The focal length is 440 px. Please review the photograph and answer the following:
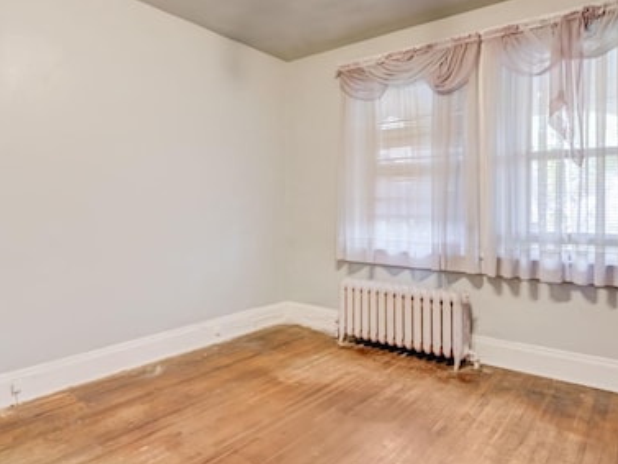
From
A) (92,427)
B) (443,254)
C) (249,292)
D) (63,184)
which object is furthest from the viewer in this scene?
(249,292)

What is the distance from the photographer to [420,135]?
3727 mm

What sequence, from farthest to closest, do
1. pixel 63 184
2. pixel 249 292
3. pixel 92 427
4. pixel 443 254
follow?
pixel 249 292 → pixel 443 254 → pixel 63 184 → pixel 92 427

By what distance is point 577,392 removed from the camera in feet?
9.92

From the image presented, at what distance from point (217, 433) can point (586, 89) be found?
3162mm

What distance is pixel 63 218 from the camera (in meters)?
2.87

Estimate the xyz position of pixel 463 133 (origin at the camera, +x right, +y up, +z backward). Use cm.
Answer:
(120, 78, -349)

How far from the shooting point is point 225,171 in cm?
403

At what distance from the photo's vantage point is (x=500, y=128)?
3.29m

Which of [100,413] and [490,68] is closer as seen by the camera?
[100,413]

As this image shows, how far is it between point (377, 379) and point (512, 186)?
1710 mm

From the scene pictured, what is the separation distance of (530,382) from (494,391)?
33 centimetres

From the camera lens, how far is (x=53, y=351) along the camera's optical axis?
2.84 m

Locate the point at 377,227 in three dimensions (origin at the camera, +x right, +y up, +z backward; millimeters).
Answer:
(613, 52, -4022)

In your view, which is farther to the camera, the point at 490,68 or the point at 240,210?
the point at 240,210

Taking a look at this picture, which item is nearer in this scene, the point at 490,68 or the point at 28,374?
the point at 28,374

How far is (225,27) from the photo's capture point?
3746 millimetres

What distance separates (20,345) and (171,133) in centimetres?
188

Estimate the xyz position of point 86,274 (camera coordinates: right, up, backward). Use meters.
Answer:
(-1.58, -0.30, -3.00)

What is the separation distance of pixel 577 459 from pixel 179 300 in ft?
9.30

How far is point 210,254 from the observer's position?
3.92m

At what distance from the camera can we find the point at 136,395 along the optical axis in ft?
9.25

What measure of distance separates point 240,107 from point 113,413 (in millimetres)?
2821
